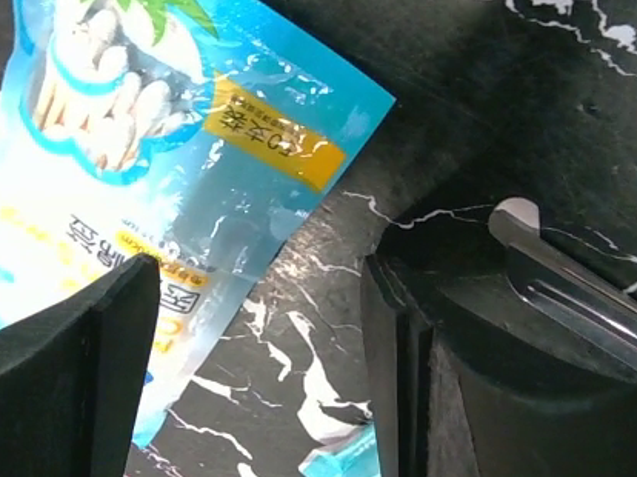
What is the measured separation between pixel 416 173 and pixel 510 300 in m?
0.038

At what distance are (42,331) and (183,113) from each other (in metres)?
0.061

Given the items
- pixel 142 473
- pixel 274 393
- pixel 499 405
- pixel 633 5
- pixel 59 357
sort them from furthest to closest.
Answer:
pixel 142 473 → pixel 274 393 → pixel 633 5 → pixel 59 357 → pixel 499 405

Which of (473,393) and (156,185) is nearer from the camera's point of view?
(473,393)

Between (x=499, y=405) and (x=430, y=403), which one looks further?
(x=430, y=403)

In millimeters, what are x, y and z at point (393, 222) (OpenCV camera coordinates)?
(18, -4, 147)

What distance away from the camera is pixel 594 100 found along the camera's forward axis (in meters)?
0.118

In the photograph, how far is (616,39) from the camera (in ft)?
0.365

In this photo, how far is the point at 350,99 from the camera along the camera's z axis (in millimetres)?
127

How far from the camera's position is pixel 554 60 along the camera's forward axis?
117 millimetres

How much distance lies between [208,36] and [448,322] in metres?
0.076

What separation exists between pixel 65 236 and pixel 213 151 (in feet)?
0.192

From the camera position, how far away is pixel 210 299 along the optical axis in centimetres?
16.5

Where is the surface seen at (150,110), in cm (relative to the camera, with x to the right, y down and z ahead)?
(-3.9, -3.0, 13.6)

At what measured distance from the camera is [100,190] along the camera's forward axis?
0.153 metres

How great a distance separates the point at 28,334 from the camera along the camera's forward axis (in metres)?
0.091

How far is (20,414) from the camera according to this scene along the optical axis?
2.81 inches

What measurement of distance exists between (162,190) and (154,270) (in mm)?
19

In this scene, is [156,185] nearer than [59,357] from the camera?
No

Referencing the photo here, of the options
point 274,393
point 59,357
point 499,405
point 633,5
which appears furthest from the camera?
point 274,393

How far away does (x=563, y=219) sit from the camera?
131 millimetres

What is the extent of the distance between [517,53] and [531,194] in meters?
0.031

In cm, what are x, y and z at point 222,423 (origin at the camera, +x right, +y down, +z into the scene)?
(-3.3, 6.2, 20.8)
